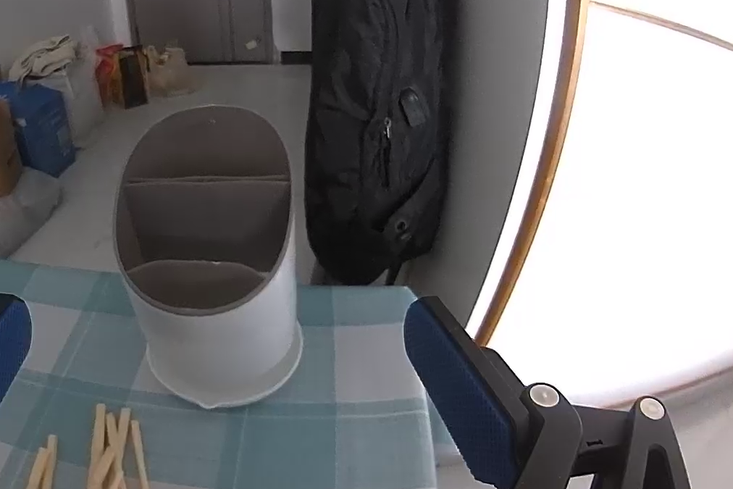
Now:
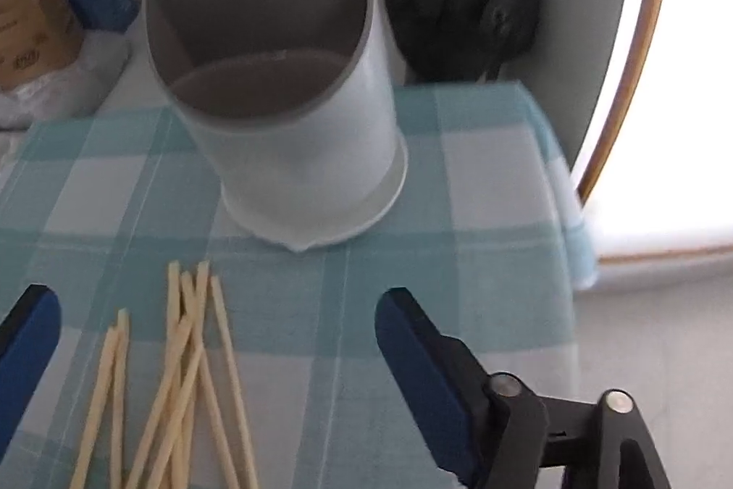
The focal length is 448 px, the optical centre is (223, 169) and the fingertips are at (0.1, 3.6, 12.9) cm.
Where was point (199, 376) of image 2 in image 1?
out of view
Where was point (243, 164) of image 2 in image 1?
[170, 337]
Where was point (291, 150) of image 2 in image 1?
[211, 334]
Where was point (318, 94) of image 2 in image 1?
[239, 298]
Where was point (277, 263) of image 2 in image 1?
[187, 417]
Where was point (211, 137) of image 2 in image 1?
[148, 311]
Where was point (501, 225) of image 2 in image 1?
[376, 400]
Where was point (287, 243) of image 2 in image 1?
[197, 402]
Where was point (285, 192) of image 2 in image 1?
[200, 364]
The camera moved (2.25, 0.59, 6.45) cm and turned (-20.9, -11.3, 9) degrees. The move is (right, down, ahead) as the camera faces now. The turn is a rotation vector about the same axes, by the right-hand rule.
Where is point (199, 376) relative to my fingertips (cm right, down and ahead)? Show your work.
In image 1: out of view, so can't triangulate
Depth ≈ 22.1 cm
Right of the camera ≈ -1.3 cm
Down from the camera ≈ 11.0 cm
Offset = (right, down, depth) − fingertips = (-1.3, 11.0, 22.1) − (0.1, 3.6, 12.9) = (-1.4, 7.4, 9.2) cm
Is that point where the fingertips would close? no
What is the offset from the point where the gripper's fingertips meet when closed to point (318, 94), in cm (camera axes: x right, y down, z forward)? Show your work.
In image 1: (239, 298)
Lens distortion: too large to triangulate
Depth ≈ 18.0 cm
Right of the camera = (x − centre x) × depth ÷ focal length = (318 − 223) × 18.0 ÷ 448 = 3.8 cm
Down from the camera = (y − centre y) × depth ÷ focal length = (94 − 169) × 18.0 ÷ 448 = -3.0 cm
Offset = (right, down, depth) − fingertips = (3.8, -3.0, 18.0) − (0.1, 3.6, 12.9) = (3.7, -6.6, 5.1) cm
Is that point where the fingertips would close? no
